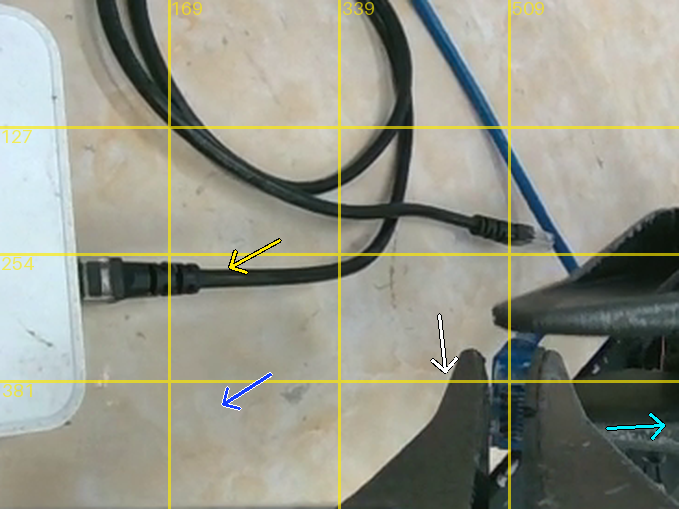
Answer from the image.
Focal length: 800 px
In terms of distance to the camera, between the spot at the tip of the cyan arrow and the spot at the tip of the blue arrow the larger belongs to the spot at the tip of the blue arrow.
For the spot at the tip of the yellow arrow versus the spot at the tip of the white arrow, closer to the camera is the spot at the tip of the yellow arrow.
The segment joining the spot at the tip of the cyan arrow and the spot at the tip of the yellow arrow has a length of 15 cm.
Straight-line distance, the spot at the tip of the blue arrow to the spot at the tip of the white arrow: 10 cm.
